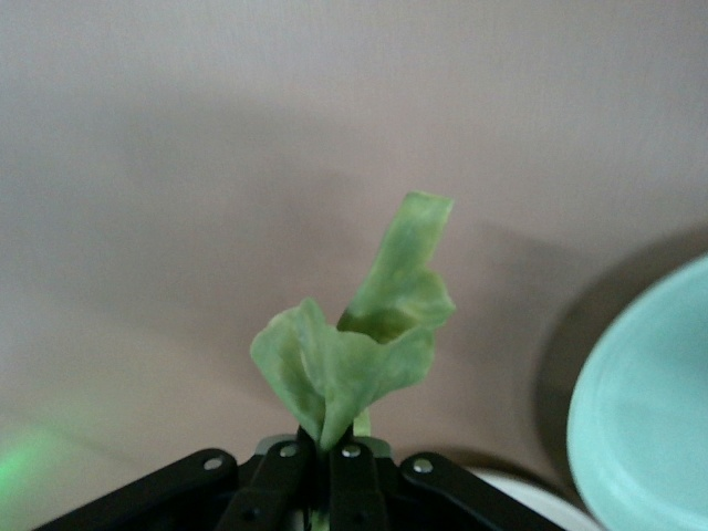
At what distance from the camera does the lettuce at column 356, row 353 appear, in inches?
It's 5.3 inches away.
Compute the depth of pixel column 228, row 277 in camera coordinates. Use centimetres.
Approximately 26.0 centimetres.
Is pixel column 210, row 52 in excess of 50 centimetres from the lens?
no
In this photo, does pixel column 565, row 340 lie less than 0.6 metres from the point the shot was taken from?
yes
